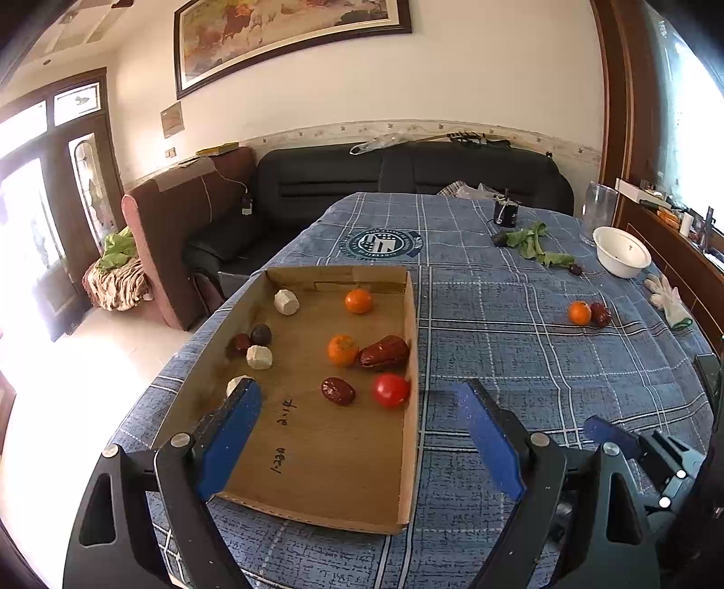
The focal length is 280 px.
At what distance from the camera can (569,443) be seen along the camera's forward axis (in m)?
0.177

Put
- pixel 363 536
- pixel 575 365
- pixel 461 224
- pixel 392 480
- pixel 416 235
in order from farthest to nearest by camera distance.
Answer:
pixel 461 224 → pixel 416 235 → pixel 575 365 → pixel 392 480 → pixel 363 536

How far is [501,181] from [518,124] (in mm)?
444

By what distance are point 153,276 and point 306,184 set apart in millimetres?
1026

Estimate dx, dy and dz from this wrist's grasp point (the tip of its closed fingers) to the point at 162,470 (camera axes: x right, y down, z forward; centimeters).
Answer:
(-5.4, 1.1, -7.8)

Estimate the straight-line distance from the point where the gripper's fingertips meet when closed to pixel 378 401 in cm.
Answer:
11.2

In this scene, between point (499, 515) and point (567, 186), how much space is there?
62.36 inches

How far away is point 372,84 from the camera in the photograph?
1.269 m

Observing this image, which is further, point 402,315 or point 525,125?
point 525,125

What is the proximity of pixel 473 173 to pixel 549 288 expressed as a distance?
1119 mm

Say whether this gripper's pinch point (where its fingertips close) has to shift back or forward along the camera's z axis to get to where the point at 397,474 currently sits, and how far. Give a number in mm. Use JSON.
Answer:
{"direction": "forward", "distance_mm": 52}

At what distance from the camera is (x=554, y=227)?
1.828ft

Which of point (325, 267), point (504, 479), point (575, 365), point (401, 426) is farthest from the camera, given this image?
point (325, 267)

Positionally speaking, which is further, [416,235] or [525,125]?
[525,125]

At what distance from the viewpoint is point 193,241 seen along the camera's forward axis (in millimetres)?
1293

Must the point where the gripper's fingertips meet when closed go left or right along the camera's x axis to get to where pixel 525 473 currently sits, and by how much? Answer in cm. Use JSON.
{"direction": "right", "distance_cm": 4.7}

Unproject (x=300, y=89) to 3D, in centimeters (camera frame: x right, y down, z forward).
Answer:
(-38.2, -138.2, 136.8)

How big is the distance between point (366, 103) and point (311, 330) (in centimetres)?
160.4

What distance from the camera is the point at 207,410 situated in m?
0.233

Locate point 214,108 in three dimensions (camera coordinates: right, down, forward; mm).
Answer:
(-1125, -1516, 1536)

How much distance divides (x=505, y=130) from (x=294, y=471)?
5.753 ft

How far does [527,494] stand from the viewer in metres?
0.049

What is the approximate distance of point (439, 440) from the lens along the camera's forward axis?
0.682 ft

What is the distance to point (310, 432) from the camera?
0.217m

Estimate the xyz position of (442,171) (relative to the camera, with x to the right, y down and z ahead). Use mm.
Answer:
(420, -674, 1260)

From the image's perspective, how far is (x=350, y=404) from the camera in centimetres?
23.8

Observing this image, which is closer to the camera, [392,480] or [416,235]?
[392,480]
